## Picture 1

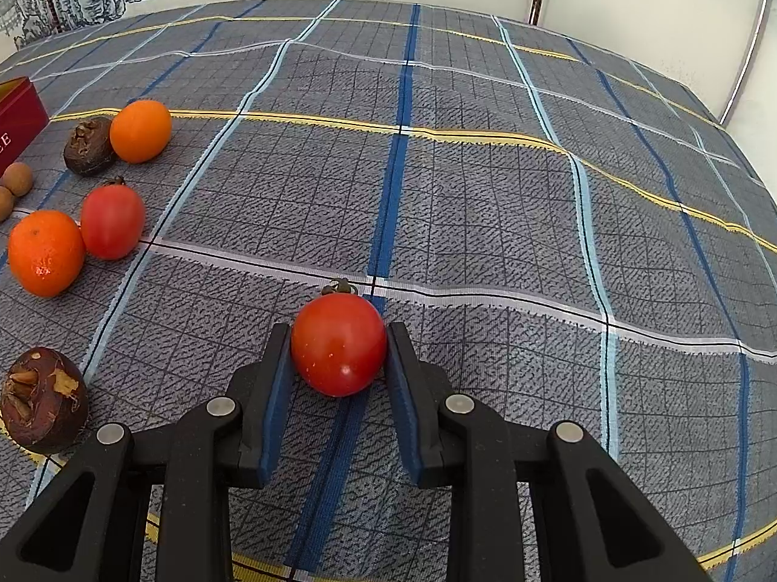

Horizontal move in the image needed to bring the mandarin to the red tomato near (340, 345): right.
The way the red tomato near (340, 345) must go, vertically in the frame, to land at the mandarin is up.
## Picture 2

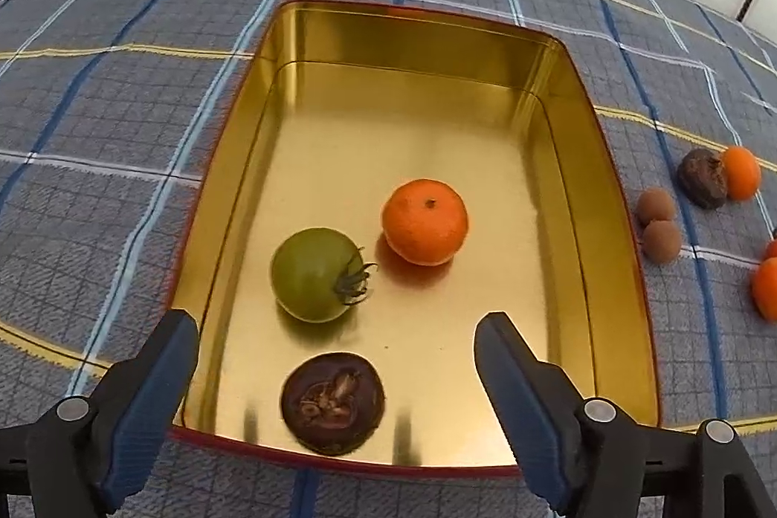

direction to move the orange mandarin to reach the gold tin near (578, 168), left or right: right
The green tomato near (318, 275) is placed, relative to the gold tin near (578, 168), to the left in this shot.
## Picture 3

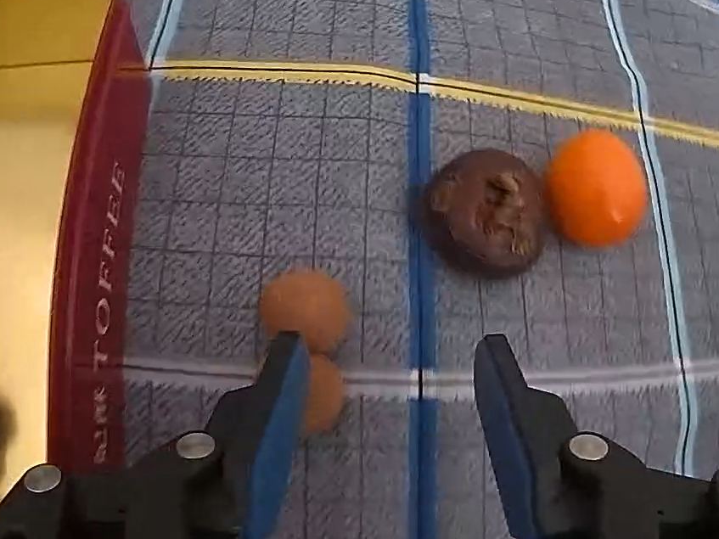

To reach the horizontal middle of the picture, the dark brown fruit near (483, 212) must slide left.
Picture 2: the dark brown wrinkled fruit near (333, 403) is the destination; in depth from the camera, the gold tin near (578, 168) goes closer
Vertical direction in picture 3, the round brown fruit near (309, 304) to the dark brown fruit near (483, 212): up.
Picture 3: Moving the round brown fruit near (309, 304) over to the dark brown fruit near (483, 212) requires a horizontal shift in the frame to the right.
